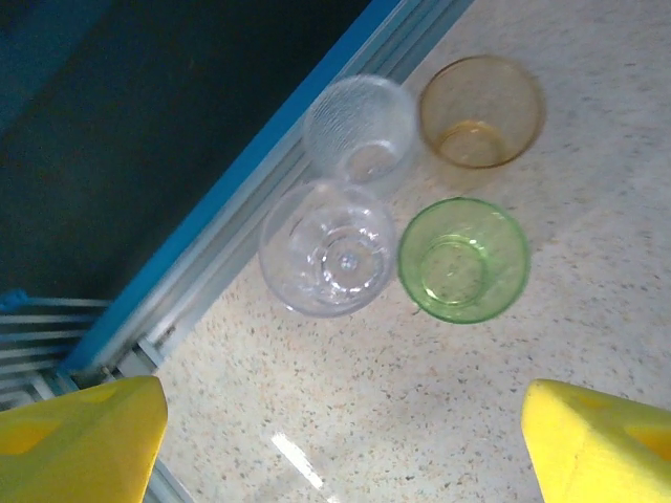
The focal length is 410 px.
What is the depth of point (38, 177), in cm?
23.7
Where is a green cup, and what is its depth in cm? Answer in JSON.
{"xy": [463, 259], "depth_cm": 30.7}
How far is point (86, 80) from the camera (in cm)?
22.2
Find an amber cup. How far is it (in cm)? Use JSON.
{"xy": [481, 111], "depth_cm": 32.2}
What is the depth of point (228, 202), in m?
0.369
